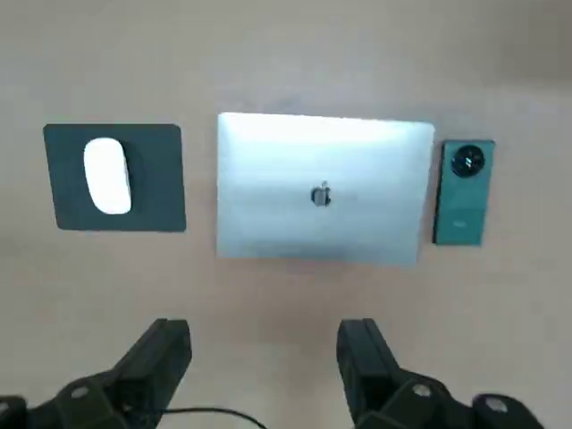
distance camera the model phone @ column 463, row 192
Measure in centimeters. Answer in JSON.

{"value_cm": 50}

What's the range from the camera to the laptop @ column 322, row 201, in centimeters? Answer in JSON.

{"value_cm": 51}

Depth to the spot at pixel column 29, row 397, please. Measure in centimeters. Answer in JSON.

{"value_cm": 62}

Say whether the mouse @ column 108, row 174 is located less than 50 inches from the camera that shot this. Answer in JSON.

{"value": true}

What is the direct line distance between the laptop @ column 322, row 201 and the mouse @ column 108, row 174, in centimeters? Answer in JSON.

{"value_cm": 32}

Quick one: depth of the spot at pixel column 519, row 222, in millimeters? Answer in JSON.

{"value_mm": 520}

